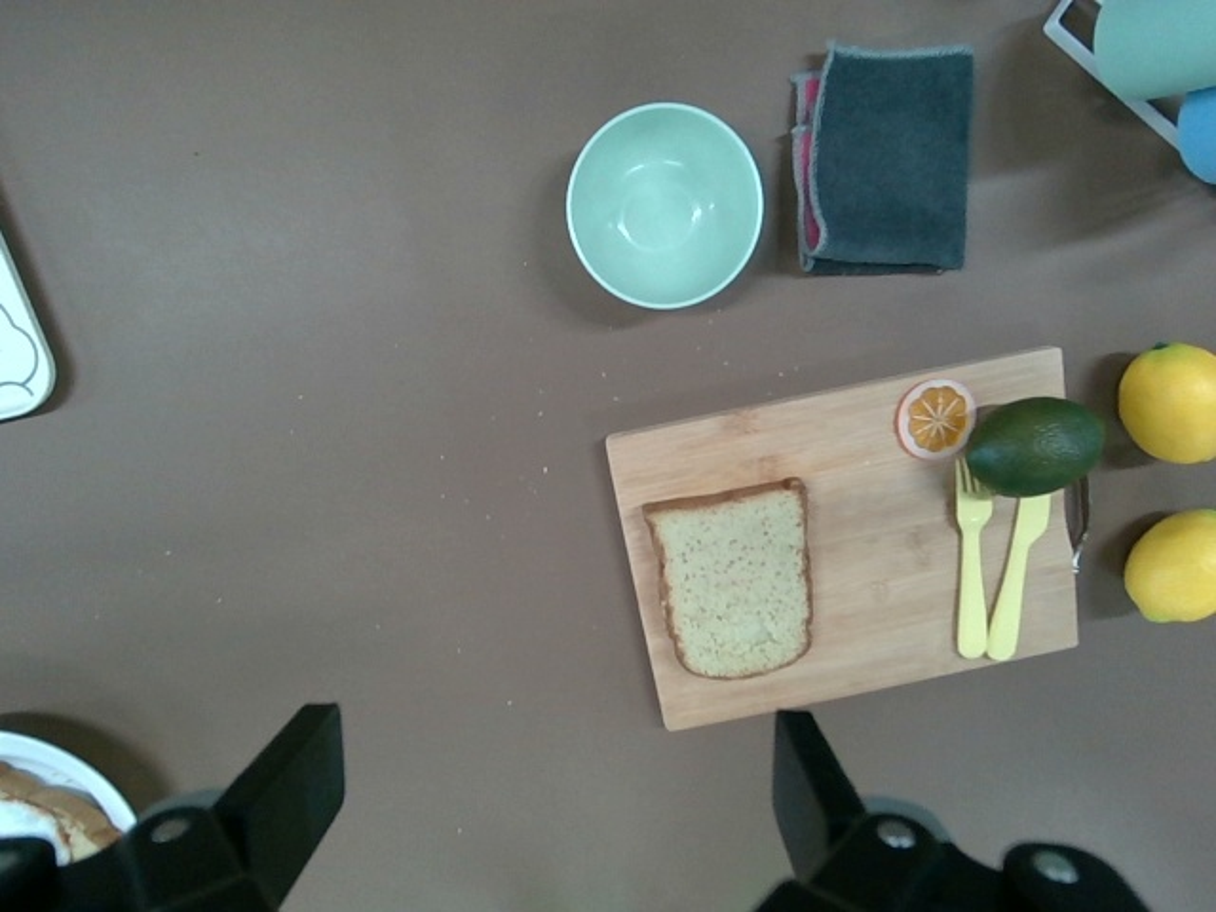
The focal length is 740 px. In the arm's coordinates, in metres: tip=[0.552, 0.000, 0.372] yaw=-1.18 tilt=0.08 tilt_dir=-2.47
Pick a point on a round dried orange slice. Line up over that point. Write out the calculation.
Round dried orange slice: pixel (935, 418)
Going straight down, the gripper lands at: (580, 440)
Offset right in the image: about 0.251 m
Offset up in the image: about 0.016 m
Image right, in the arm's axes = (cos(yaw), sin(yaw)) = (cos(-1.18), sin(-1.18)) = (0.381, -0.925)
Image up, in the arm's axes = (-sin(yaw), cos(yaw)) = (0.925, 0.381)
Move = offset right * image right + offset up * image up = 0.251 * (0.381, -0.925) + 0.016 * (0.925, 0.381) = (0.110, -0.226) m
Target = tip + move = (0.552, 0.000) + (0.110, -0.226) = (0.662, -0.226) m
Distance to move = sqrt(0.110^2 + (-0.226)^2) = 0.251 m
Lined up before moving (within 0.02 m)? 0.251 >= 0.02, so no
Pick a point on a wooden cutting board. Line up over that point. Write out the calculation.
Wooden cutting board: pixel (880, 536)
Going straight down, the gripper lands at: (580, 440)
Offset right in the image: about 0.220 m
Offset up in the image: about -0.073 m
Image right, in the arm's axes = (cos(yaw), sin(yaw)) = (cos(-1.18), sin(-1.18)) = (0.381, -0.925)
Image up, in the arm's axes = (-sin(yaw), cos(yaw)) = (0.925, 0.381)
Move = offset right * image right + offset up * image up = 0.220 * (0.381, -0.925) + (-0.073) * (0.925, 0.381) = (0.016, -0.231) m
Target = tip + move = (0.552, 0.000) + (0.016, -0.231) = (0.568, -0.231) m
Distance to move = sqrt(0.016^2 + (-0.231)^2) = 0.232 m
Lined up before moving (within 0.02 m)? 0.232 >= 0.02, so no
